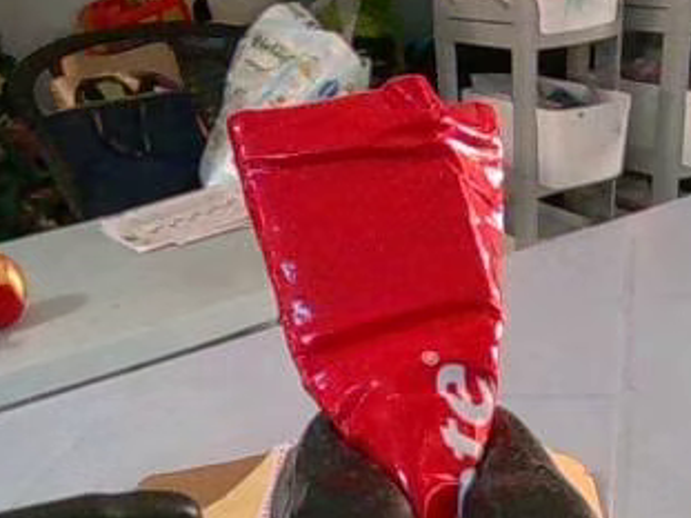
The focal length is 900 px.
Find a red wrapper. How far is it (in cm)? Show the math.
Position in the image: (383, 290)
Edge pixels: (297, 368), (503, 323)
Size in the image = sqrt((503 - 297)^2 + (368 - 323)^2) = 211 px
Real size ≈ 2.1 cm
Depth = focal length * real size / size in the image = 900 * 2.1 / 211 = 9.0 cm
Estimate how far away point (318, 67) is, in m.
1.596
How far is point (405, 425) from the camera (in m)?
0.079
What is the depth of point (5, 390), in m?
1.044
